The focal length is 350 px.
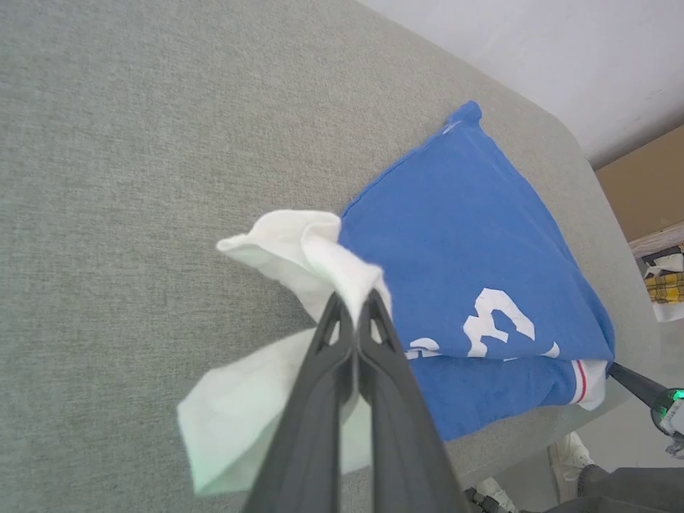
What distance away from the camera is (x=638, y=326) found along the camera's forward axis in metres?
0.462

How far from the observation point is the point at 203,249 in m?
0.185

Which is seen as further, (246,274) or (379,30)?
(379,30)

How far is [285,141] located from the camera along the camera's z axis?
0.770 feet

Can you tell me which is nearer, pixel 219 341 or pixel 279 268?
pixel 279 268

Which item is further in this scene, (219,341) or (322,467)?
(219,341)

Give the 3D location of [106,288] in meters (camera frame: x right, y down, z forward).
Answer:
(-0.104, 0.014, 0.159)

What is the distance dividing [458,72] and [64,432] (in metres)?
0.510

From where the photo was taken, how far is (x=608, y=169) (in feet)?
3.367

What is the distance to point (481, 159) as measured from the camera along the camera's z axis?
34.6 cm

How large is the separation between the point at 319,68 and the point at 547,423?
0.384 metres

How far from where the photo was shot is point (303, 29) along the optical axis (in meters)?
0.303

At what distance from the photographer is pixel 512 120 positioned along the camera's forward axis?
47.2 centimetres

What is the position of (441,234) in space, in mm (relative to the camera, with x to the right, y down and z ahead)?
(78, -17, 270)

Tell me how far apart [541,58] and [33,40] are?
0.802 m

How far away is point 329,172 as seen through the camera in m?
0.244

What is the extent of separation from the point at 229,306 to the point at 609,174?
4.146 feet

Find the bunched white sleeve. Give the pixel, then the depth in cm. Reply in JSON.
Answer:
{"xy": [298, 243], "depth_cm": 11.4}
